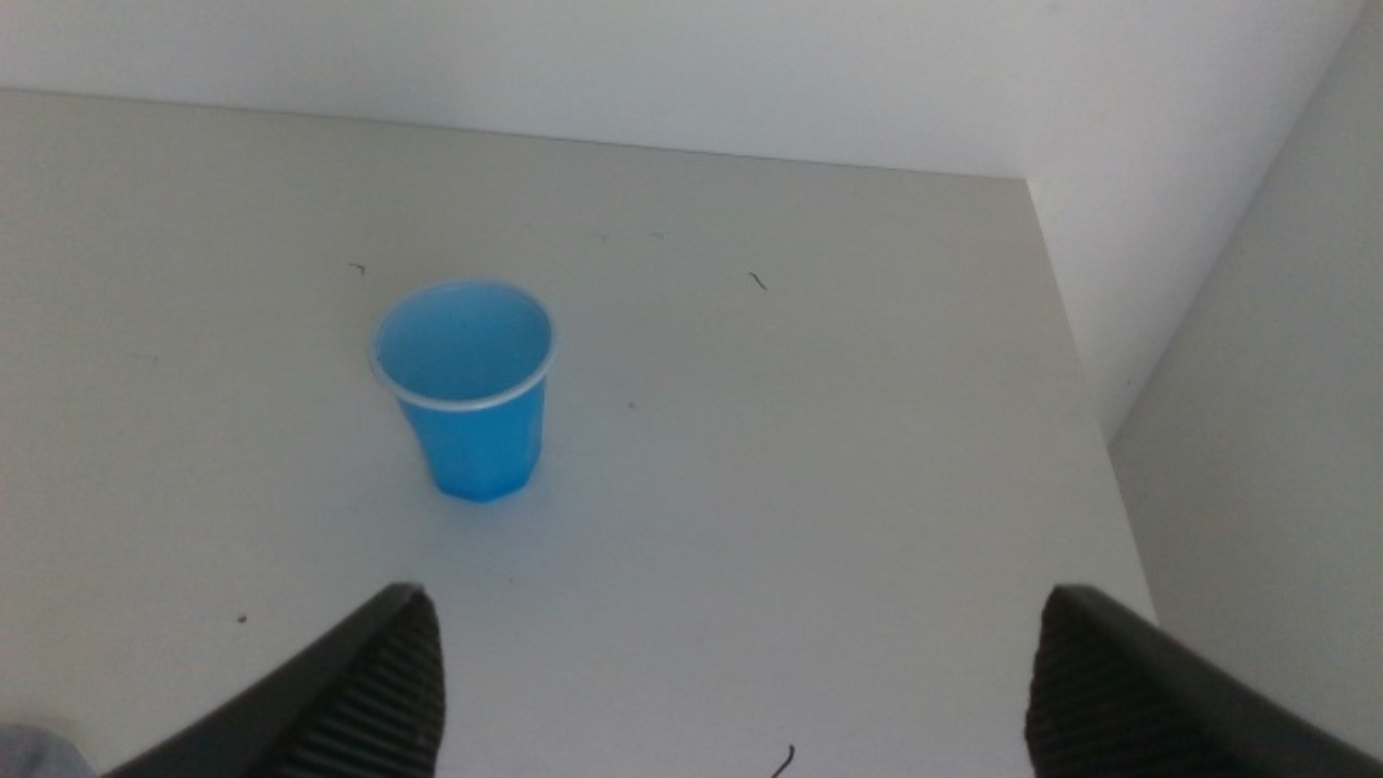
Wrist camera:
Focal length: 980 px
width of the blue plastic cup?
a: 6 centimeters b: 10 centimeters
a: 6 centimeters
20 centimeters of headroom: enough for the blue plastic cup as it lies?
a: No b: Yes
b: Yes
